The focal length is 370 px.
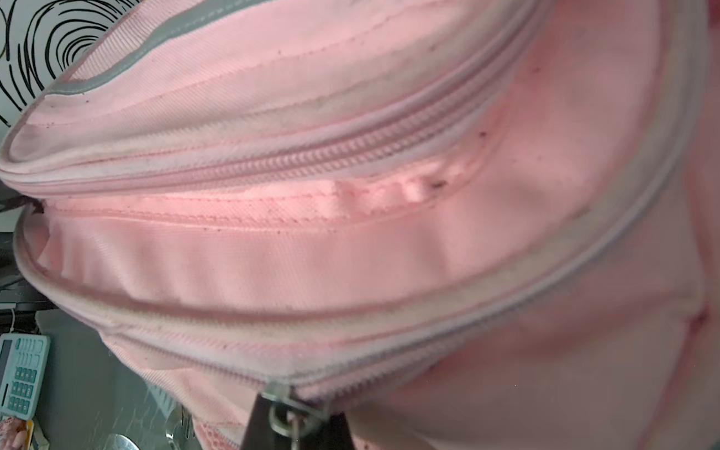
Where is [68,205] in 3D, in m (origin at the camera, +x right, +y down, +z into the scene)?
(-0.113, -0.007, 0.126)

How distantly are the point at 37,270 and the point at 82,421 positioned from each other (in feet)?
1.732

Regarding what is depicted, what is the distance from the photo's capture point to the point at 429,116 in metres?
0.071

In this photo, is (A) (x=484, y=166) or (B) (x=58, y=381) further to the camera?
(B) (x=58, y=381)

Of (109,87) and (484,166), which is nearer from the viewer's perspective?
(484,166)

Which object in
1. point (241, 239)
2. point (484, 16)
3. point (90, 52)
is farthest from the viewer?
point (90, 52)

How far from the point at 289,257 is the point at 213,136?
1.36 inches

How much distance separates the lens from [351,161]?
7.7 cm

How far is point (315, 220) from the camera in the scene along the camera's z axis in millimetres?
83

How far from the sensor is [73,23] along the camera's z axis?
52.6cm

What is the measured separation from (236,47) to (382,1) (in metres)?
0.049

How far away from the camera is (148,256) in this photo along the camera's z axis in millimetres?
98

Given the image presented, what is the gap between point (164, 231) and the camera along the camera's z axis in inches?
3.94

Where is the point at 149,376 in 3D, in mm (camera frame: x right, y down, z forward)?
(-64, 43, 107)

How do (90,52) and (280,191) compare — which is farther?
(90,52)

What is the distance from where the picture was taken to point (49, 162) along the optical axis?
0.125 metres

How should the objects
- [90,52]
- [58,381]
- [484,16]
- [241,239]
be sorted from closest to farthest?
[484,16] < [241,239] < [90,52] < [58,381]

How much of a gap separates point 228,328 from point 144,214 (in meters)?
0.048

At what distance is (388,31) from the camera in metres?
0.077

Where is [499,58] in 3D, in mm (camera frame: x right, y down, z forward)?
(24, -28, 70)

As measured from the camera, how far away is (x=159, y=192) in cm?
10.1

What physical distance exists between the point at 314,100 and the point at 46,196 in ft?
0.421
